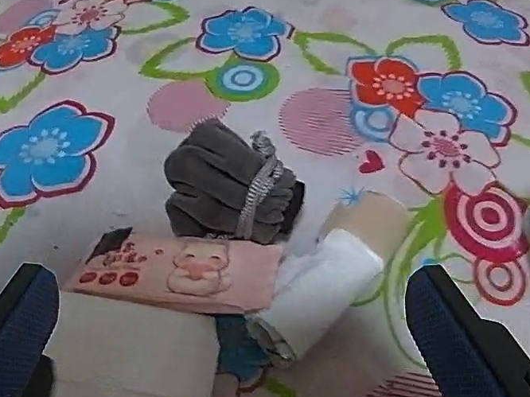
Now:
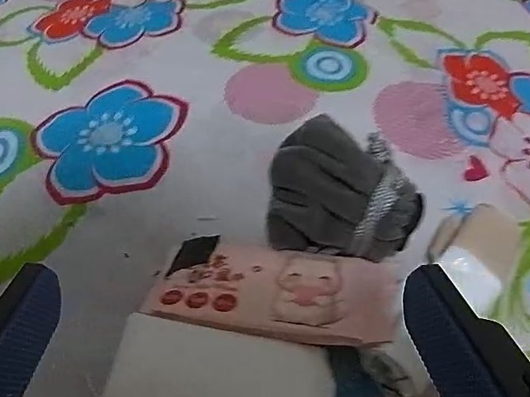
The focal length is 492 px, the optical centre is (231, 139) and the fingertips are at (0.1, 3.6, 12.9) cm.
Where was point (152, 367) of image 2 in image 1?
[68, 331]
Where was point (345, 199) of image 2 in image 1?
[229, 189]
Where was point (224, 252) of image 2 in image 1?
[133, 240]
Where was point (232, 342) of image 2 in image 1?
[134, 311]
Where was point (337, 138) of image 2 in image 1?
[221, 136]
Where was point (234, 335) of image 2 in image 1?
[135, 305]
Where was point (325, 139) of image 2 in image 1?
[210, 138]
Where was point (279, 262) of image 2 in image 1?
[178, 245]
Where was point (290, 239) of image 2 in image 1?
[187, 226]
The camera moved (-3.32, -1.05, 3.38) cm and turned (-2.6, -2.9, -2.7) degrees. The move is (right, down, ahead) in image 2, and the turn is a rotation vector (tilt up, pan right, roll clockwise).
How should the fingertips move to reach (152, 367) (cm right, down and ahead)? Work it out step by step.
Match in image 1: (68, 331)
Lens distortion: large, but it mostly cancels out here
Corrected for the turn = (68, 331) rotated by (2.6, 2.9, 2.7) degrees = (90, 296)
Shift in y = 296 - 367 = -71 px
Pixels from centre = 296 - 139 = 157 px
Depth = (focal length · move down - pixels from centre · move ahead) / shift = (492 · (-1.05) - 157 · 3.38) / (-71) = (-516.6 - 530.66) / (-71) = -1047.26 / (-71) = 14.8 cm
Right of the camera ≈ -2.6 cm
Down from the camera ≈ 7.5 cm
From the fingertips = (right, down, depth) - fingertips = (-2.6, 7.5, 14.8) - (0.1, 3.6, 12.9) = (-2.7, 3.9, 1.9) cm
Between the fingers? no
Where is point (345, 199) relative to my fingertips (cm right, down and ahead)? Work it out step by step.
Match in image 1: (229, 189)
Lens distortion: small
Corrected for the turn = (229, 189) rotated by (2.6, 2.9, 2.7) degrees = (252, 167)
Shift in x = 252 - 345 = -93 px
Pixels from centre = 252 - 231 = 21 px
Depth = (focal length · move right - pixels from centre · move ahead) / shift = (492 · (-3.32) - 21 · 3.38) / (-93) = (-1633.44 - 70.98) / (-93) = -1704.42 / (-93) = 18.3 cm
Right of the camera ≈ 4.4 cm
Down from the camera ≈ 2.3 cm
From the fingertips = (right, down, depth) - fingertips = (4.4, 2.3, 18.3) - (0.1, 3.6, 12.9) = (4.3, -1.3, 5.4) cm
Between the fingers? no
